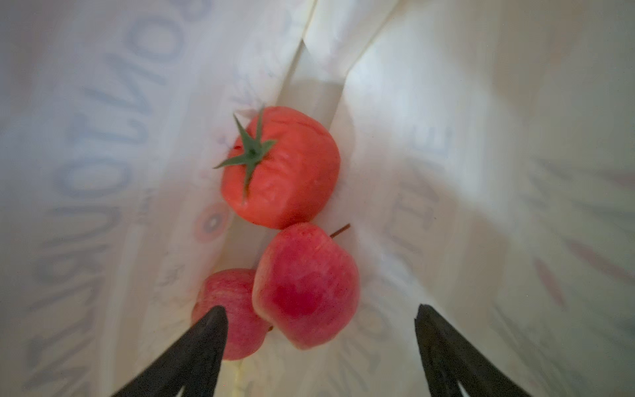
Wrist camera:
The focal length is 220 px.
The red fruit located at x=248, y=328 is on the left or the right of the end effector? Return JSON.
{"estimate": "left"}
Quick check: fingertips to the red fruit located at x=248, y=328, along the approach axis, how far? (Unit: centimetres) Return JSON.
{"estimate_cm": 3.7}
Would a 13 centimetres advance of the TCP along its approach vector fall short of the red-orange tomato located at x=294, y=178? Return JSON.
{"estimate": false}
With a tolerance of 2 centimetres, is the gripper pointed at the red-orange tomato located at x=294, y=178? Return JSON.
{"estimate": false}
